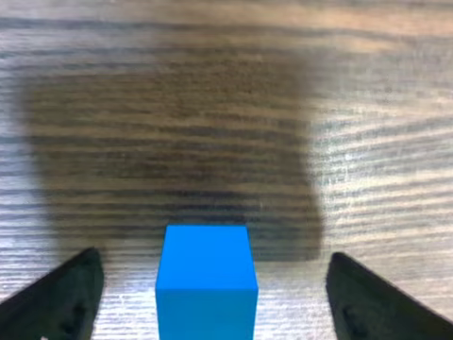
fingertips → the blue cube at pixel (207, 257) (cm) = 1.6
